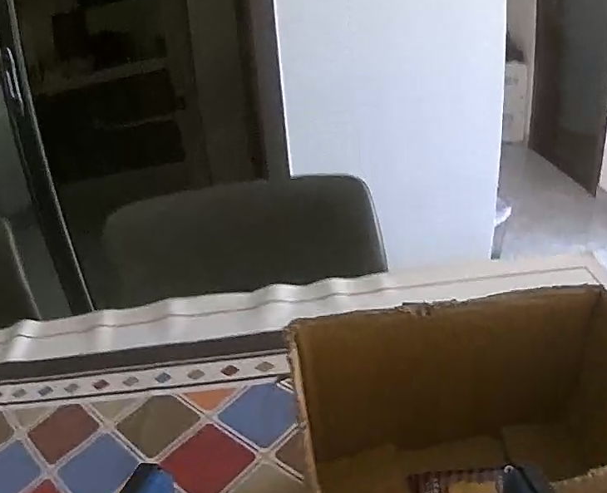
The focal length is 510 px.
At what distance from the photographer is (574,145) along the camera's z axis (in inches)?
117.40

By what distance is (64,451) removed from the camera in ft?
1.40

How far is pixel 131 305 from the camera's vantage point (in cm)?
64.9

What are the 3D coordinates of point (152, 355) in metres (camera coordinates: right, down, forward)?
(-0.170, 0.117, 0.546)

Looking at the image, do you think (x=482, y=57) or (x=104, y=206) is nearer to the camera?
(x=482, y=57)

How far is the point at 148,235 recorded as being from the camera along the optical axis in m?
0.65

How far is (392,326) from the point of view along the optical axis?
1.051 feet

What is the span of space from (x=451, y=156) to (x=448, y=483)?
3.820ft

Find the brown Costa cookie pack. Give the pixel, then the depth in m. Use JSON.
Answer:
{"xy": [456, 486], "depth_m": 0.343}

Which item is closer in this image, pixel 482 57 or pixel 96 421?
pixel 96 421

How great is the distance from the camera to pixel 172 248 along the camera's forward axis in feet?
2.15

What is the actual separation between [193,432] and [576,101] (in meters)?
3.29

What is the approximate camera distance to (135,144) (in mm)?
3153

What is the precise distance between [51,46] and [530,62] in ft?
10.56

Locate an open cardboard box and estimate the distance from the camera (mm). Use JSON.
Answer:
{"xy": [510, 387], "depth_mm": 360}

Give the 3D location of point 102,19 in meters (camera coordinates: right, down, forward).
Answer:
(-1.326, -1.550, 2.987)

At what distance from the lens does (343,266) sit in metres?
0.67

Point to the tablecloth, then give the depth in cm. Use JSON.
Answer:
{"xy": [12, 486], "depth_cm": 39.0}

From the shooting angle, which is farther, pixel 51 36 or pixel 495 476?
pixel 51 36

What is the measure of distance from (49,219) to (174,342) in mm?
1133
